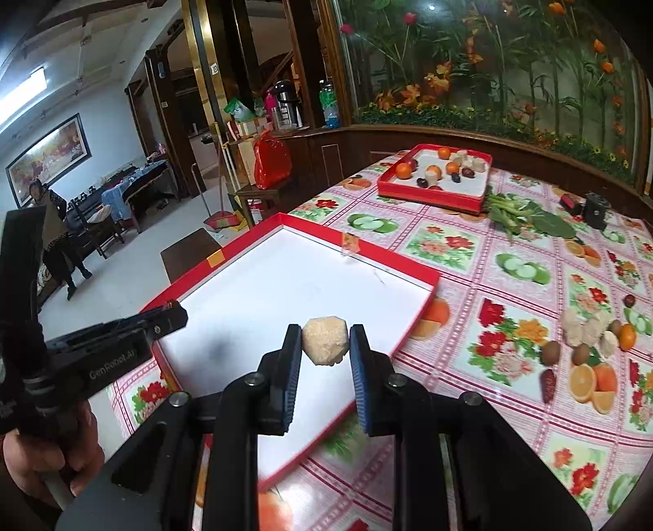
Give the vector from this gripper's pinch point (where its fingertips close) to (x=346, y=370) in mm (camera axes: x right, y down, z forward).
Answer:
(19, 51, 76)

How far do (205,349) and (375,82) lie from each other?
1515 mm

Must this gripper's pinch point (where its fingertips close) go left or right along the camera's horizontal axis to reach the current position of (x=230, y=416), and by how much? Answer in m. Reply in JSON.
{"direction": "left", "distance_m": 0.027}

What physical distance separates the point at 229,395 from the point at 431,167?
530 mm

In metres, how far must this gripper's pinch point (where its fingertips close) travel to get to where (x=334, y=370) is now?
0.09

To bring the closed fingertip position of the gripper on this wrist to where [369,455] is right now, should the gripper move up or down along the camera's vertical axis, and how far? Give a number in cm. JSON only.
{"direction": "down", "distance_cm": 10.2}

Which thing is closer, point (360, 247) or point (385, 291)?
point (385, 291)

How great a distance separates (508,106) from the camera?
2.551ft

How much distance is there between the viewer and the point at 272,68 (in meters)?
1.58

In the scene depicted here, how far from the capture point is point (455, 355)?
19.7cm

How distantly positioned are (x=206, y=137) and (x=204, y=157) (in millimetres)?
395

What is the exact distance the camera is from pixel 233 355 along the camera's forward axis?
0.755ft

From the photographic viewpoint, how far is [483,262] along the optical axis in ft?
0.92

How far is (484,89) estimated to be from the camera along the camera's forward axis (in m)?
0.80

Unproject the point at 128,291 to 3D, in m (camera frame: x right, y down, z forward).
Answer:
(-1.763, 0.199, 1.763)

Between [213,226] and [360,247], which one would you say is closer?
[360,247]

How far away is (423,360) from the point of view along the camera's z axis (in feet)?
0.67

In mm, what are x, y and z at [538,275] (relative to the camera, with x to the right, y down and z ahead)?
(279, 7, 238)

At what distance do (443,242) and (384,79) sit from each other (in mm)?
1280

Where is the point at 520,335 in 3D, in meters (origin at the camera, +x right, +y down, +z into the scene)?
(0.200, 0.067, 0.190)

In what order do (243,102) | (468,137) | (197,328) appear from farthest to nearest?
1. (243,102)
2. (468,137)
3. (197,328)

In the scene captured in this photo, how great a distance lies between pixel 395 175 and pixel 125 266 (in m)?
2.86

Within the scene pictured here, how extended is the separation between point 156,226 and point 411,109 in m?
3.20

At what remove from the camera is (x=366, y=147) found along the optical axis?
1333 millimetres

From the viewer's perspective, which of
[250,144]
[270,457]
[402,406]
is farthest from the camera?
[250,144]

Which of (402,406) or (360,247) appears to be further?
(360,247)

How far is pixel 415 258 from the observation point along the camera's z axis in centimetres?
30.9
